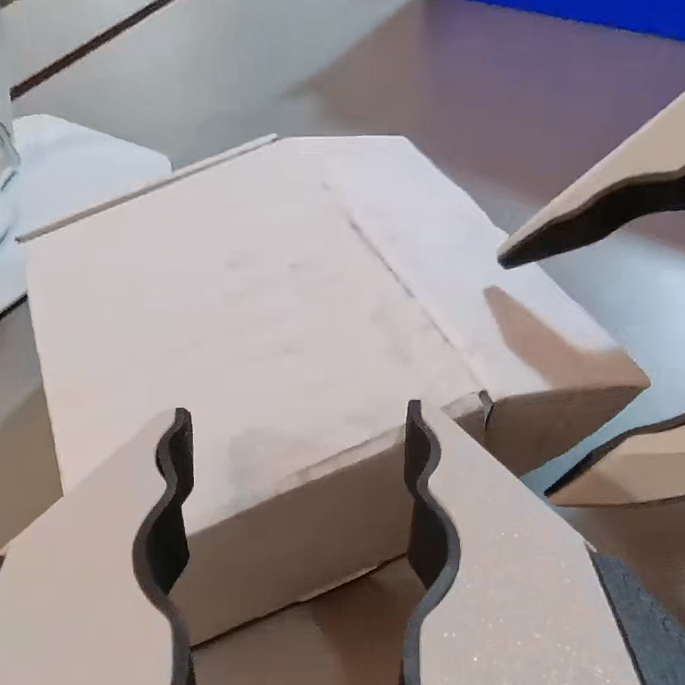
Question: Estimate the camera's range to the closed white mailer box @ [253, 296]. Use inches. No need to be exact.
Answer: The depth is 8 in.

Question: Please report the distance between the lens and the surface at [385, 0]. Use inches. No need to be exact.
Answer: I'd say 19 in.

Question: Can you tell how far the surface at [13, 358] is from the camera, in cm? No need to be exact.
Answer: I'd say 28 cm.

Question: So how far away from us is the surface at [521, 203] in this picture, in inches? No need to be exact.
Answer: Close to 12 in.

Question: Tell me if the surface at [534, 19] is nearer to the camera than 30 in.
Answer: yes

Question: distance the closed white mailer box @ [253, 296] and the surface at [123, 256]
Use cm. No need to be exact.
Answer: I'd say 5 cm.

